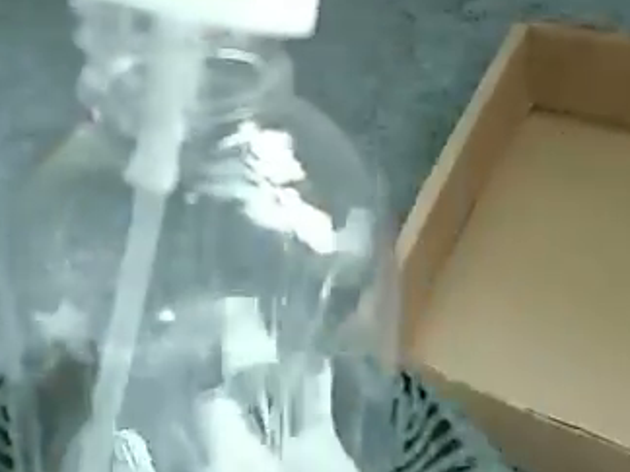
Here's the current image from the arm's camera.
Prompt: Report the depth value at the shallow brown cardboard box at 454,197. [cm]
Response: Maybe 29.8 centimetres.

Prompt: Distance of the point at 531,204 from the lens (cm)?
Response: 32.3 centimetres or so.

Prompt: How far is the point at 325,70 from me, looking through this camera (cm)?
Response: 38.6 centimetres or so.

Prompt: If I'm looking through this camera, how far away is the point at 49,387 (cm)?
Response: I'd estimate 10.3 centimetres.

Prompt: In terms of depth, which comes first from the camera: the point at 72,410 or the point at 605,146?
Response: It's the point at 72,410.

